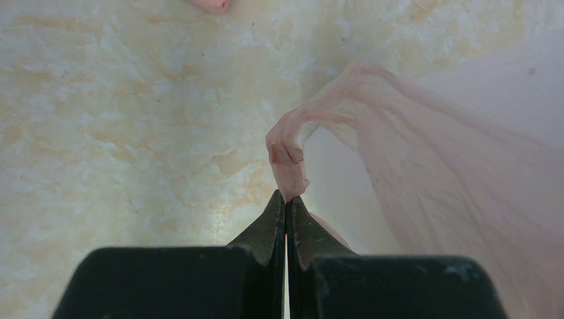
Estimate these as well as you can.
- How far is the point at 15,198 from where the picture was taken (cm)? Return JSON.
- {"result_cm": 28.6}
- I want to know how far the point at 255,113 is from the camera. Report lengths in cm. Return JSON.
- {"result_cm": 33.4}
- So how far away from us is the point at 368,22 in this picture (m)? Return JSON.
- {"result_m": 0.352}
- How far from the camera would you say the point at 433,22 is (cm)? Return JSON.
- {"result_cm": 37.4}
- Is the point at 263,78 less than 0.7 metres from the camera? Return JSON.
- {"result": true}
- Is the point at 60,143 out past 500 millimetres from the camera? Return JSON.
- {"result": false}
